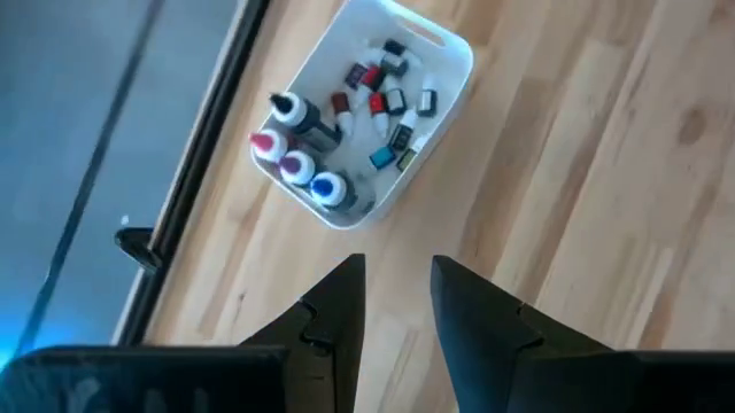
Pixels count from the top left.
[request] In this wrist-cam shot, is the food coloring bottles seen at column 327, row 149 on the left or the right side of the fingers?
[reply] Pretty sure it's left.
[request] how far ahead along the gripper direction is the food coloring bottles
A rough figure will do.
[reply] The food coloring bottles: 31 cm.
